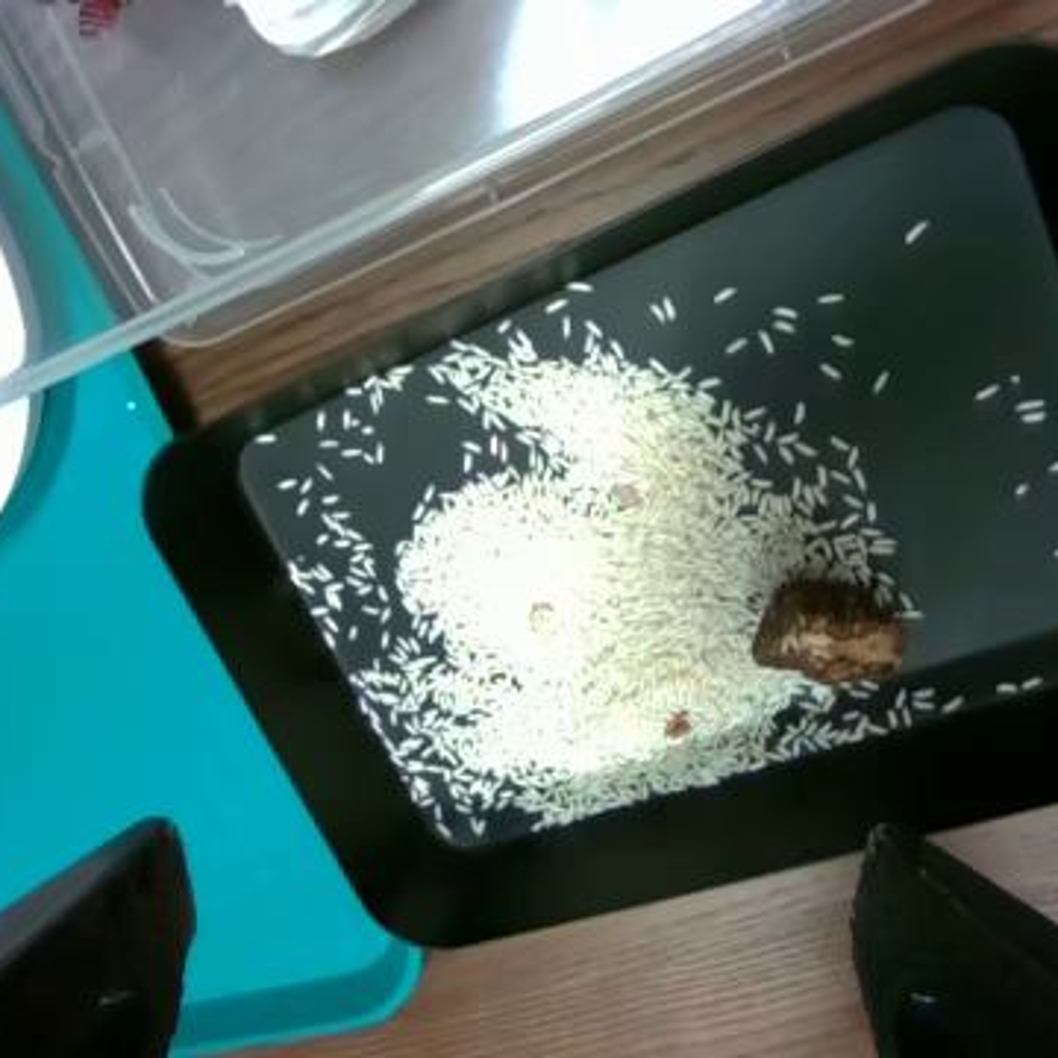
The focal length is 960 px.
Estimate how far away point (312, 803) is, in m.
0.312
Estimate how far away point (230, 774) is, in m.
0.359
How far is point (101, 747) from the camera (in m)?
0.369
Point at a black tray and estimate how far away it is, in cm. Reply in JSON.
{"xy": [1006, 121], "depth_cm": 23.7}
